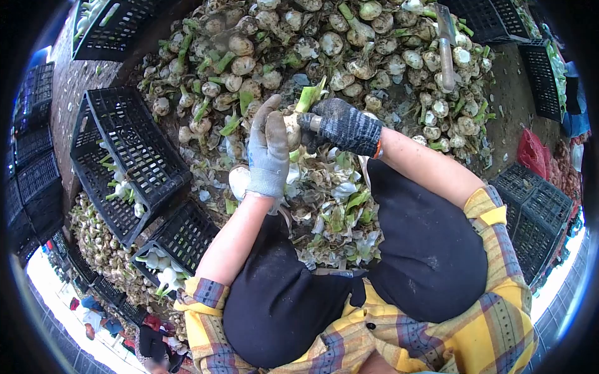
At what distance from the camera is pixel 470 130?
1.191ft

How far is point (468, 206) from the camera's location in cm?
18.6

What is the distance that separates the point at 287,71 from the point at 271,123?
28.0cm

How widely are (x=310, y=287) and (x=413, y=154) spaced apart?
232mm

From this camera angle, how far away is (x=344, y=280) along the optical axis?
1.254 feet

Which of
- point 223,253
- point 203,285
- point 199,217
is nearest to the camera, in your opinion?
point 203,285

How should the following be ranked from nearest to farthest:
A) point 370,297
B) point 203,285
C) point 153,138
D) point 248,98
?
1. point 203,285
2. point 370,297
3. point 248,98
4. point 153,138

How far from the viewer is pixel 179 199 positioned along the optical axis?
1.947 feet

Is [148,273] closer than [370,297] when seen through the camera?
No

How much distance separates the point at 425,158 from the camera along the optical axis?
0.219 meters

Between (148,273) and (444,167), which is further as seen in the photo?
(148,273)

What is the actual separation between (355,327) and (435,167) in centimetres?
23.3

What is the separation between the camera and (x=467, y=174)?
19.7cm

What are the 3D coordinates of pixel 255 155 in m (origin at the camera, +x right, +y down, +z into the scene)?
(-0.061, -0.044, 0.263)

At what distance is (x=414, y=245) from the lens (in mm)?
182

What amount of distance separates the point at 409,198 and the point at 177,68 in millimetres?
603

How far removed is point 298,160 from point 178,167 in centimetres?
38.6

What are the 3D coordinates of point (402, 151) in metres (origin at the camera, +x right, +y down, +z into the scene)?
(0.136, -0.047, 0.228)

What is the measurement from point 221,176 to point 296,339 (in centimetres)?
49.0

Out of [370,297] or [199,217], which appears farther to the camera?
[199,217]

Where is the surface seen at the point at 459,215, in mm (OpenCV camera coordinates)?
(193, 35, 171)

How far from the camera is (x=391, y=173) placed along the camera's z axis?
0.996 feet

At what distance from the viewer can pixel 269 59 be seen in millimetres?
386
